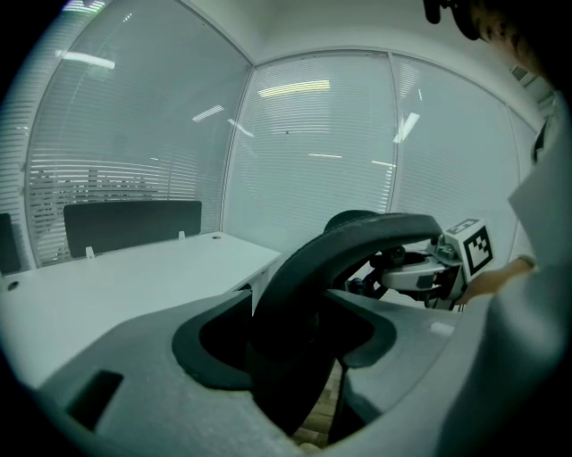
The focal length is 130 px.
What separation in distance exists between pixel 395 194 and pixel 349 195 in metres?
0.26

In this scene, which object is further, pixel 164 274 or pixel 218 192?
pixel 218 192

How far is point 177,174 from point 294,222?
31.24 inches

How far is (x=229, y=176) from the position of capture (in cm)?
100.8

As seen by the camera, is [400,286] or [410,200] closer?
[400,286]

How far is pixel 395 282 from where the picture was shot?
0.438ft

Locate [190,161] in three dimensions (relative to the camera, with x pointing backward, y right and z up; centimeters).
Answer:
(-72.1, -61.7, 41.9)

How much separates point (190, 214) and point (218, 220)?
28.4cm

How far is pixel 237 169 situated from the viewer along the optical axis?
97.2cm

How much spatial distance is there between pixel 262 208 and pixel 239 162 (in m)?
0.42

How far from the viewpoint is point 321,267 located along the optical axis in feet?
0.23

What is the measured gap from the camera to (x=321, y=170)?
2.448 feet

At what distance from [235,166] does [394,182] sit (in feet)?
3.56

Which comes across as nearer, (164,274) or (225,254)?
(164,274)

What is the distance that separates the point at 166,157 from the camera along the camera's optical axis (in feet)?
1.88

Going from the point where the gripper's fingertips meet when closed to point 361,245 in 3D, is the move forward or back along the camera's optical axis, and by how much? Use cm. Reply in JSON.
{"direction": "back", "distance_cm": 4.3}

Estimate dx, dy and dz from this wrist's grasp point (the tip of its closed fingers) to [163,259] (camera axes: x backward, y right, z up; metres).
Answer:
(-0.389, -0.589, -0.107)

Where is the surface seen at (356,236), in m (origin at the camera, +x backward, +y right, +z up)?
(-0.068, 0.038, -0.006)

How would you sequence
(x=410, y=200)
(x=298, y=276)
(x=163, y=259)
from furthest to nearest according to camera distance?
(x=410, y=200), (x=163, y=259), (x=298, y=276)

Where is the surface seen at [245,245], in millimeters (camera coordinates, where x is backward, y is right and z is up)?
(-894, -277, -134)

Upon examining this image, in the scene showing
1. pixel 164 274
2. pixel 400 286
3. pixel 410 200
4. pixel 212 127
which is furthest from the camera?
pixel 212 127

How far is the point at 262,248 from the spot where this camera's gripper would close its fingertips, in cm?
80.1

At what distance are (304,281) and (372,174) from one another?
80.3 cm

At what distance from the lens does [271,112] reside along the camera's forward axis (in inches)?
32.23

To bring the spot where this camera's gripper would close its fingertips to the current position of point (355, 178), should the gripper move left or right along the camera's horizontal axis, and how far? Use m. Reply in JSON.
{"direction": "right", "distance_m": 0.378}

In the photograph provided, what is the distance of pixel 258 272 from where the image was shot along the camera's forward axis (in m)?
0.64

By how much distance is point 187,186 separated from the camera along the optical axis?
747 mm
